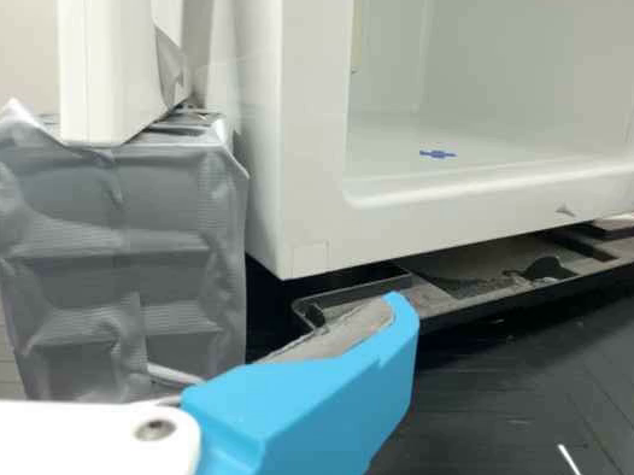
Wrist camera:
Quick sanity check: the spot at pixel (459, 293) more than 59 cm out from the camera? Return JSON.
Answer:
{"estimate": false}
Which is nearest the camera out of the spot at pixel (307, 261) and the spot at pixel (598, 12)? Return JSON.
Answer:
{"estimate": "spot at pixel (307, 261)"}
Estimate the real-world distance between the spot at pixel (598, 12) and the spot at pixel (464, 170). In cm, please. Return JSON.
Answer:
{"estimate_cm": 19.3}
